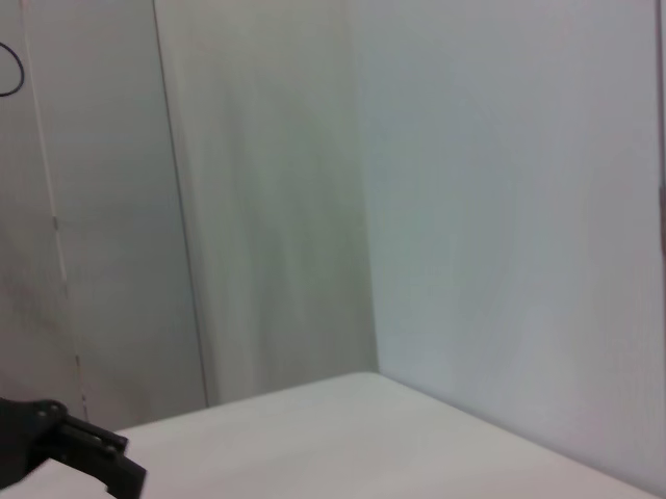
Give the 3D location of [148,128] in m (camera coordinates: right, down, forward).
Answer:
(-0.519, -0.332, 1.715)

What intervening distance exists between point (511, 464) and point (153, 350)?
4.806 ft

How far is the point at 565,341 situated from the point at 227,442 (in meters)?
0.354

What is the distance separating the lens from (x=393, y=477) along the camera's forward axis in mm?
552

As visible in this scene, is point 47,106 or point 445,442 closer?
point 445,442

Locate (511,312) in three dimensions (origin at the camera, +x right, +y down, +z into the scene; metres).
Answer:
(0.163, 0.058, 0.600)

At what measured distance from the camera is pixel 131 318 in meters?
1.812

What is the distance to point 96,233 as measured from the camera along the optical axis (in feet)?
5.702

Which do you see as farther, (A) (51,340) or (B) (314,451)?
(A) (51,340)

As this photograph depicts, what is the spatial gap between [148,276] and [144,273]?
0.042 ft

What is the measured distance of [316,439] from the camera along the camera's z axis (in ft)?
2.129

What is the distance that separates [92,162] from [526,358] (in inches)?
56.18

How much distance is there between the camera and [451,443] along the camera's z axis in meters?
0.614

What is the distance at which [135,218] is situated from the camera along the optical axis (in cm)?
175.9

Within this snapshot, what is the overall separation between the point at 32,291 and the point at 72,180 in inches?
12.63

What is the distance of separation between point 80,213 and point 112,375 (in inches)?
18.68

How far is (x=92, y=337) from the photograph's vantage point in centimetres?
178.6

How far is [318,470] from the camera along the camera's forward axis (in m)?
0.578

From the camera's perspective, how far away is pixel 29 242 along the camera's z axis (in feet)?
5.550

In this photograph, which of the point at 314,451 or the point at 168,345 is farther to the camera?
the point at 168,345

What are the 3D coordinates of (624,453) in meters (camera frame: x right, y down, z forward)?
(0.226, 0.162, 0.506)
